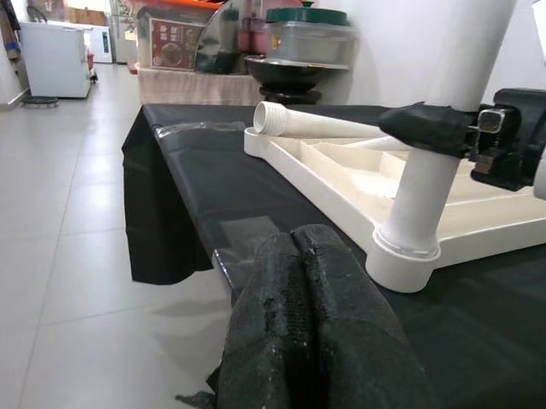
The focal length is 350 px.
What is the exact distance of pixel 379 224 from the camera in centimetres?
30.8

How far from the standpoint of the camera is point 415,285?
28.1cm

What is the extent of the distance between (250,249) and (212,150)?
279mm

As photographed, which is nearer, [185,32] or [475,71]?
[475,71]

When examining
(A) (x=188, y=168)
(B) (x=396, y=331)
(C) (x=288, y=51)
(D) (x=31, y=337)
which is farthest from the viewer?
(C) (x=288, y=51)

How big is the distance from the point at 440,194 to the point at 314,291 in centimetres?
21.5

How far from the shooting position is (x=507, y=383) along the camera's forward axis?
22.0cm

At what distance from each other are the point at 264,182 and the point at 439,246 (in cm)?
24.4

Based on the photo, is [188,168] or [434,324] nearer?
[434,324]

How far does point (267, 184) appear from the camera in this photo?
46.3 cm

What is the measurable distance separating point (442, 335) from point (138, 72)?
56.93 inches

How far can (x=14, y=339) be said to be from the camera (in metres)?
1.022

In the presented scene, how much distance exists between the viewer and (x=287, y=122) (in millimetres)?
543

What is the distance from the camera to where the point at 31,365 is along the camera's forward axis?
3.129 feet

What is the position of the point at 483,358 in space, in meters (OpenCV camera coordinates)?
(0.137, 0.104, 0.235)

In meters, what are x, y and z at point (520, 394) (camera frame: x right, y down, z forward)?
(0.148, 0.117, 0.217)

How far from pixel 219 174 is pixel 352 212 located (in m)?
0.209

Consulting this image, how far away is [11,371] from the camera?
0.939m

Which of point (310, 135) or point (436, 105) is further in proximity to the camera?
point (310, 135)

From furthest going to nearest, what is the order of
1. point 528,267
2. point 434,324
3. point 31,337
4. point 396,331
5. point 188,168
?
point 31,337 → point 188,168 → point 528,267 → point 434,324 → point 396,331

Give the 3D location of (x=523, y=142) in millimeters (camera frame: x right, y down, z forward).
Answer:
(146, -36, 209)

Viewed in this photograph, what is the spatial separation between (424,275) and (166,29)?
4.707 feet

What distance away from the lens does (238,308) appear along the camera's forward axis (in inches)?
2.76
